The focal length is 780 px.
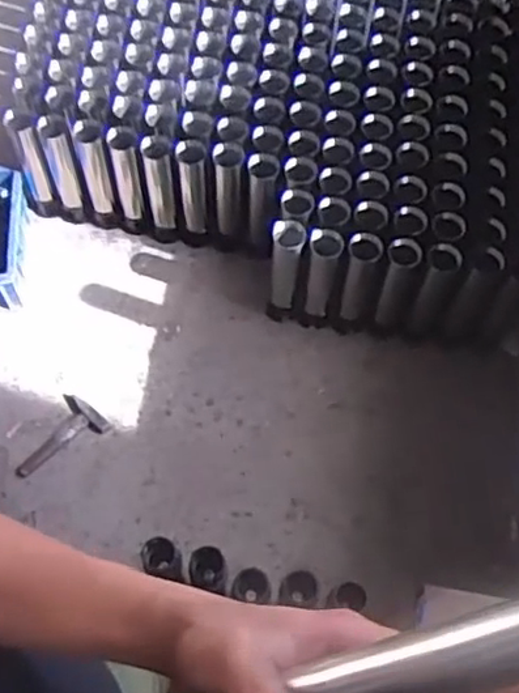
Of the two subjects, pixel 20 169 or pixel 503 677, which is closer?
pixel 503 677

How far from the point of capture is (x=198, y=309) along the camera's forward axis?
1860mm

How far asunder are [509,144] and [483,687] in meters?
1.639

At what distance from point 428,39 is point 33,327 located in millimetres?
1132

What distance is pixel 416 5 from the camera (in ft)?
6.393

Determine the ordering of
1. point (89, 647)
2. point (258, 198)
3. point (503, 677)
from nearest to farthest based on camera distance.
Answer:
point (503, 677) < point (89, 647) < point (258, 198)

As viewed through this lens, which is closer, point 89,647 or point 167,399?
point 89,647

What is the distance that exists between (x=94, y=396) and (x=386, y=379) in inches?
25.89

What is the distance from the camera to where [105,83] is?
1.756 metres

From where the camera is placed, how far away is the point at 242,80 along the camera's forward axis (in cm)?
177.4

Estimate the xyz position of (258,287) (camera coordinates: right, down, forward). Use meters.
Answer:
(-0.004, -0.139, 1.873)

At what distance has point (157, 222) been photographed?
195.3 centimetres

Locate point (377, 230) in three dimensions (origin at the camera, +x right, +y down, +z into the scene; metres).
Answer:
(0.237, -0.231, 1.604)

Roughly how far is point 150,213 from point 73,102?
323 mm

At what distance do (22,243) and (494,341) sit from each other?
111.1 cm

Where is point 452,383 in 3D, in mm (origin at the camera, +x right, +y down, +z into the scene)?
(424, 84, 1718)

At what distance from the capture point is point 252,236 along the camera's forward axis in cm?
185.3

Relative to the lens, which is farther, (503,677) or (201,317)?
(201,317)

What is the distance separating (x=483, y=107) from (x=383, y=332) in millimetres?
531

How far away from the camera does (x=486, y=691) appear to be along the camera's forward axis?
10.51 inches

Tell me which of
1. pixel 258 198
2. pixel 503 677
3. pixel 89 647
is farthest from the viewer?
pixel 258 198

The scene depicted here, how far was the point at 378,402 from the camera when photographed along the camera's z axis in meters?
1.732

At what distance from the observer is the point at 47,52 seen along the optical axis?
1.831 meters
